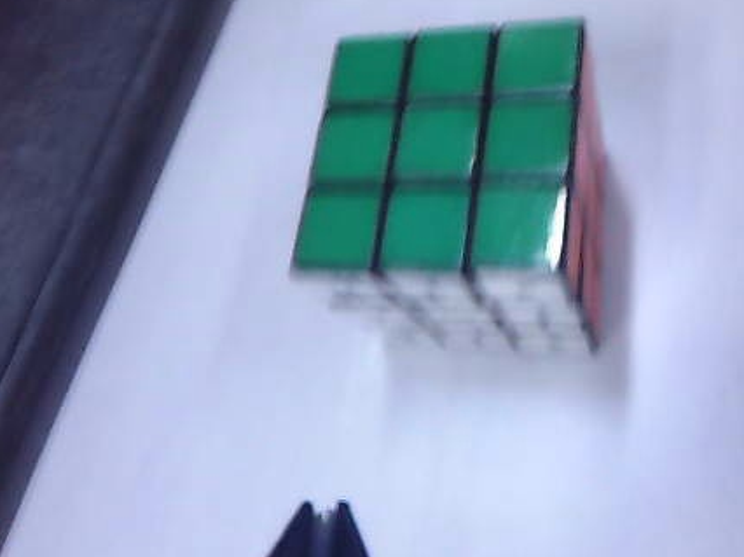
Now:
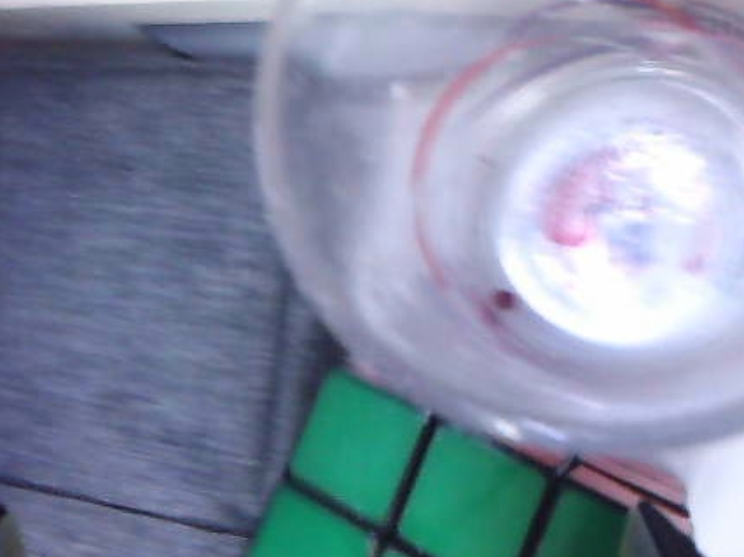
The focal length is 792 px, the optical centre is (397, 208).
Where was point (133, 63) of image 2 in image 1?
out of view
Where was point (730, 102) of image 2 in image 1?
out of view
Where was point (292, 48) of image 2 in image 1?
out of view
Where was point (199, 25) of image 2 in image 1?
out of view
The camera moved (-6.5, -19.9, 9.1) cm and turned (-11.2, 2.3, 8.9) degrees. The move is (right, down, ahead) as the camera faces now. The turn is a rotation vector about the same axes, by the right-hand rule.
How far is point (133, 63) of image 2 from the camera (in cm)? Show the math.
In image 1: out of view, so can't triangulate
Depth ≈ 19.1 cm
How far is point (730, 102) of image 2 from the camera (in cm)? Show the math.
In image 1: out of view, so can't triangulate
Depth ≈ 16.1 cm
